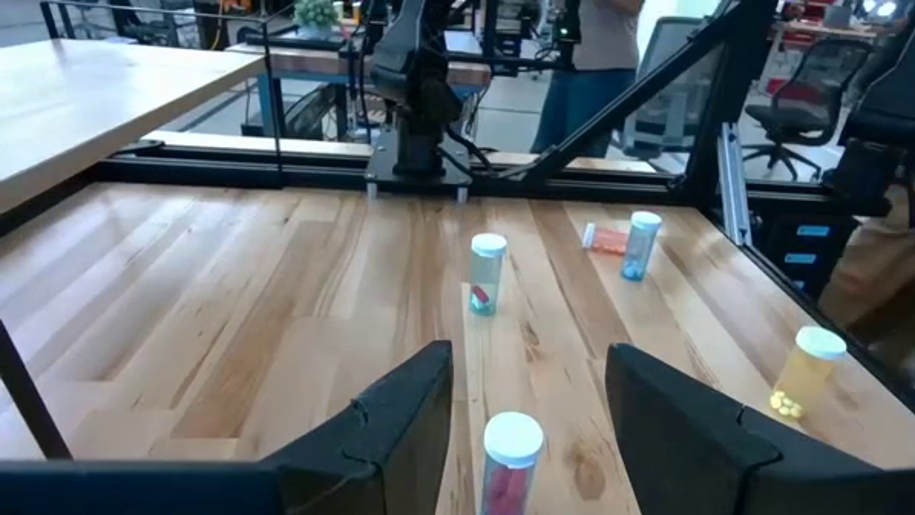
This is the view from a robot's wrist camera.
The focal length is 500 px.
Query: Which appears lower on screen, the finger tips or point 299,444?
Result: Point 299,444
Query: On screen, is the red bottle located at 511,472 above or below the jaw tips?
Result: Below
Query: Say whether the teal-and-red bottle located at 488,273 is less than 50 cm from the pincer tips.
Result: Yes
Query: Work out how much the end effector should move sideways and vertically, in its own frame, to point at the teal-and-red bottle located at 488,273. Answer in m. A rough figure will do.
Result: 0.02 to the left, then 0.07 down
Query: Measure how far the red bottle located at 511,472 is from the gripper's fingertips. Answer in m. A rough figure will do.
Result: 0.13
